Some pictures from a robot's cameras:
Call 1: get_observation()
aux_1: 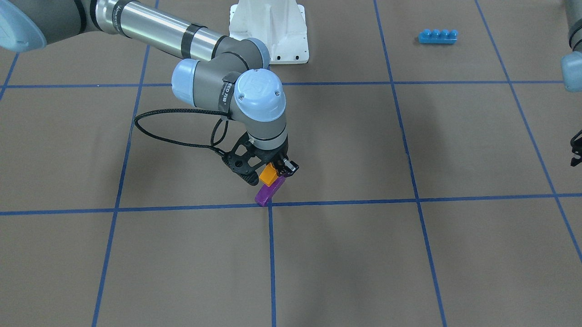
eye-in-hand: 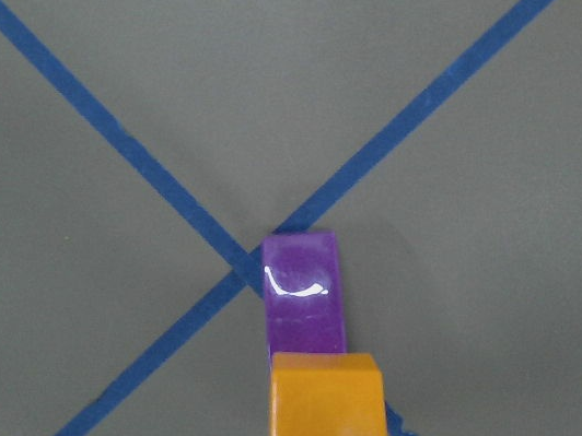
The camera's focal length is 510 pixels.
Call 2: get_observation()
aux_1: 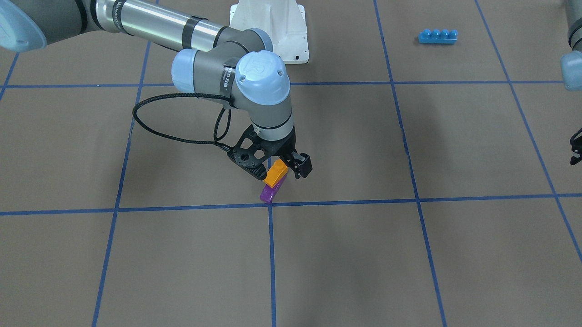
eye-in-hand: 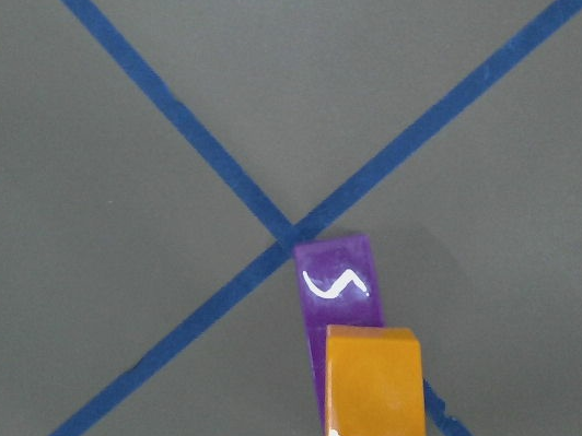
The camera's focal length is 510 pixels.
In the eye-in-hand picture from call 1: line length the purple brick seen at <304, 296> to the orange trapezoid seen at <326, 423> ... 0.061 m
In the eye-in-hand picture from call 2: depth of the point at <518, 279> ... 0.256 m
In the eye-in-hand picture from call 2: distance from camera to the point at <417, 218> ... 0.260 m
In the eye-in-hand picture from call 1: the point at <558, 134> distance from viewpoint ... 0.220 m
